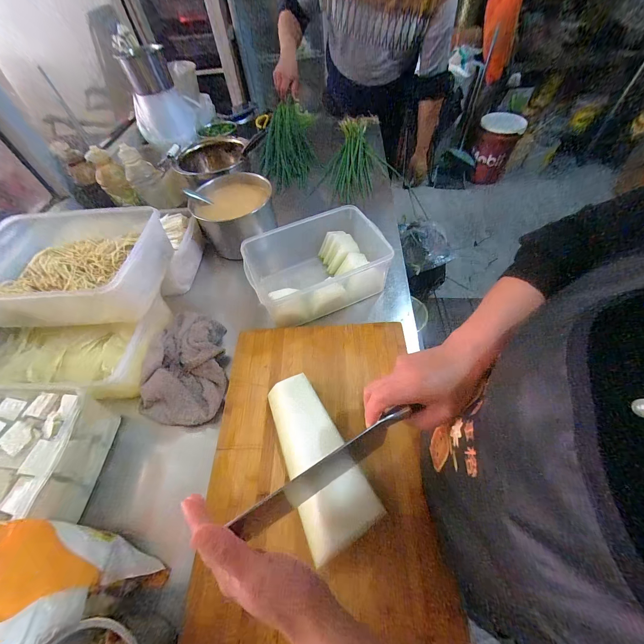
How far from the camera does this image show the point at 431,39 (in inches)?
39.23

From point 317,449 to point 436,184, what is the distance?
7.343 feet

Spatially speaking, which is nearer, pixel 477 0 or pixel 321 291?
pixel 321 291

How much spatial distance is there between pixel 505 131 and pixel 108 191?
258.4 centimetres

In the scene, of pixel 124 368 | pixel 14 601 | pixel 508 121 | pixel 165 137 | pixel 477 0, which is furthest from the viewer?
pixel 508 121

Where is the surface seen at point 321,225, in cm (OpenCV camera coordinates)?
(-0.1, -21.3, 61.4)

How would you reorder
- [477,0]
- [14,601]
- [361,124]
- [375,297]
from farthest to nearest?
[477,0], [361,124], [375,297], [14,601]

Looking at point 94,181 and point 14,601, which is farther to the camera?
point 94,181

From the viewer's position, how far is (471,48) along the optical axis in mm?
1760

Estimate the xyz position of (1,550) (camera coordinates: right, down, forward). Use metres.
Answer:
(-0.309, 0.221, 0.268)

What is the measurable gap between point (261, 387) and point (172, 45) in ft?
8.347

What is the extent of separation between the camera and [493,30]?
176.0 centimetres

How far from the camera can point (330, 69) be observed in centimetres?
108.4

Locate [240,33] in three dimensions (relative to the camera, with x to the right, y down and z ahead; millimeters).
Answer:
(-490, -1729, 1660)

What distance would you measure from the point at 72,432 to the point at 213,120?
40.14 inches

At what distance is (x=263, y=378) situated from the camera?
0.473 meters

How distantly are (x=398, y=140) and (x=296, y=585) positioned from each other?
1.892m

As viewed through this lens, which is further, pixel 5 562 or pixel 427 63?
pixel 427 63

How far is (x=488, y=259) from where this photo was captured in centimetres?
170.2

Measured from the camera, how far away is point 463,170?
217.1 centimetres

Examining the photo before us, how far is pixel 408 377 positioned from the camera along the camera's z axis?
0.270 m

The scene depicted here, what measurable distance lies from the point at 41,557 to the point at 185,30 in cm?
252.6

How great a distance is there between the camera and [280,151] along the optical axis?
0.871m
